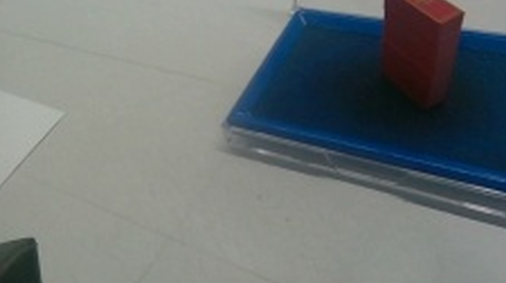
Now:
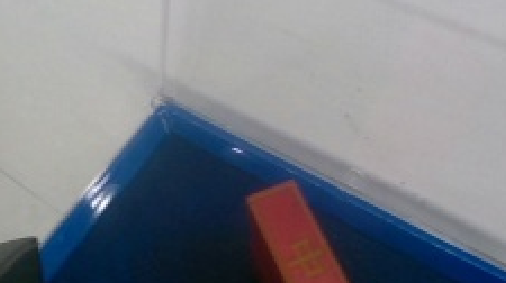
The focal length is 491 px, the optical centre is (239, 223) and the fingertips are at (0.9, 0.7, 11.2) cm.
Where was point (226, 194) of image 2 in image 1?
[350, 44]
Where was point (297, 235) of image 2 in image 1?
out of view
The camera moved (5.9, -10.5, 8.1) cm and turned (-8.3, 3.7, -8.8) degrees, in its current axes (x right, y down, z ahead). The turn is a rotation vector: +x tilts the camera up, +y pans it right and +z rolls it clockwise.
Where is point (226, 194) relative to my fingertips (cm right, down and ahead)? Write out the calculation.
Match in image 1: (350, 44)
Lens distortion: small
With the camera's turn undone = (350, 44) rotated by (8.3, -3.7, 8.8) degrees = (356, -20)
Shift in y = -20 - 194 = -214 px
Pixels from centre = -20 - 223 = -243 px
Depth = (focal length * move down - pixels from centre * move ahead) / shift = (491 * (-10.5) - (-243) * 8.1) / (-214) = (-5155.5 - (-1968.3)) / (-214) = -3187.2 / (-214) = 14.9 cm
Right of the camera = (x - centre x) * depth / focal length = (226 - 239) * 14.9 / 491 = -0.4 cm
Down from the camera = (y - centre y) * depth / focal length = (194 - 223) * 14.9 / 491 = -0.9 cm
From the fingertips = (right, down, depth) - fingertips = (-0.4, -0.9, 14.9) - (0.9, 0.7, 11.2) = (-1.3, -1.6, 3.7) cm
Between the fingers? no
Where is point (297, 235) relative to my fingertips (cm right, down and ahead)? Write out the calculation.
Match in image 1: out of view, so can't triangulate
Estimated depth: about 10.2 cm
Right of the camera = (x - centre x) * depth / focal length = (297 - 239) * 10.2 / 491 = 1.2 cm
Down from the camera = (y - centre y) * depth / focal length = (235 - 223) * 10.2 / 491 = 0.2 cm
From the fingertips = (right, down, depth) - fingertips = (1.2, 0.2, 10.2) - (0.9, 0.7, 11.2) = (0.3, -0.5, -1.0) cm
Between the fingers? yes
